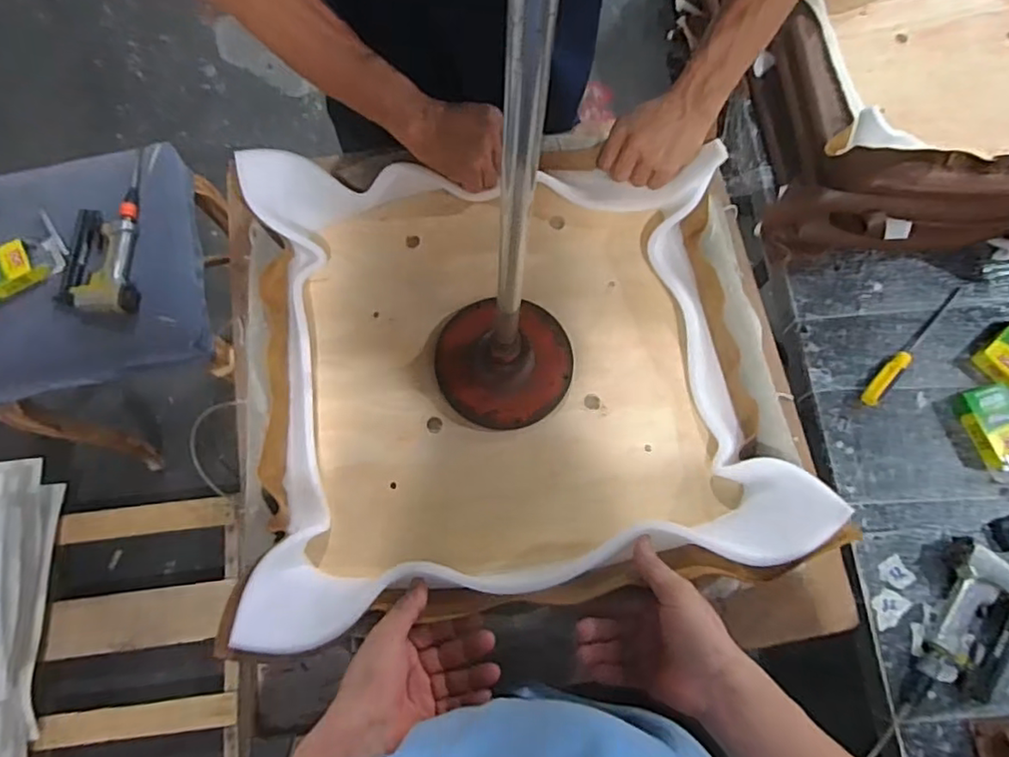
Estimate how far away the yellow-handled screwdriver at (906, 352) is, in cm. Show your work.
Edges: (960, 287), (862, 404)
True size across the view ≈ 25.2 cm
Apparent size = sqrt((960 - 862)^2 + (404 - 287)^2) = 153 px
Focal length ≈ 610 px
Depth = focal length * true size / apparent size = 610 * 25.2 / 153 = 100.5 cm
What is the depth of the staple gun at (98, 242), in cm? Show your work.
Edges: (131, 188), (131, 314)
True size across the view ≈ 22.6 cm
Apparent size = 314 - 188 = 126 px
Depth = focal length * true size / apparent size = 610 * 22.6 / 126 = 109.4 cm
